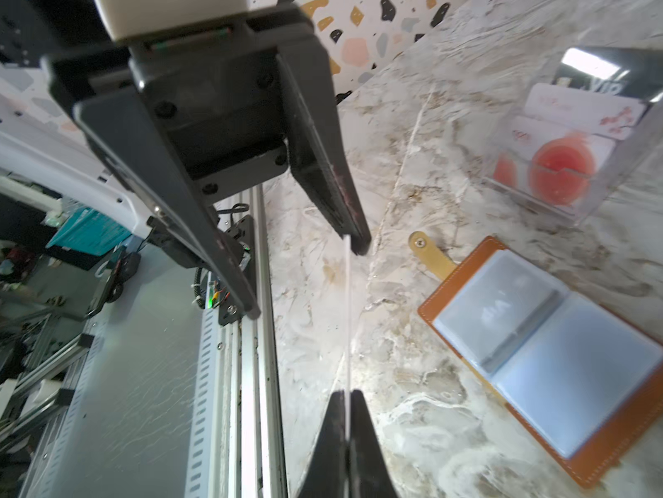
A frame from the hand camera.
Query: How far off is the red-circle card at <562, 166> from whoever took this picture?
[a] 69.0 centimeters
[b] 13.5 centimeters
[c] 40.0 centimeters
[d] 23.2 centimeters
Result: [d]
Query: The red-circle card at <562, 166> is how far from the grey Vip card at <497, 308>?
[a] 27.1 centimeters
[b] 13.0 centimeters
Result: [b]
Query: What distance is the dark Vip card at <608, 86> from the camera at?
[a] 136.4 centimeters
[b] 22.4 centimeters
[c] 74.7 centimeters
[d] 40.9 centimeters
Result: [b]
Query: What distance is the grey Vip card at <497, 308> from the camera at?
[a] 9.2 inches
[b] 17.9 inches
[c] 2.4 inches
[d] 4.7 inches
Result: [a]
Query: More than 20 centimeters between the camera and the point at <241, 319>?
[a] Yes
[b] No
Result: [a]
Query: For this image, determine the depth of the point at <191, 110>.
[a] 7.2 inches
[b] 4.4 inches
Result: [b]
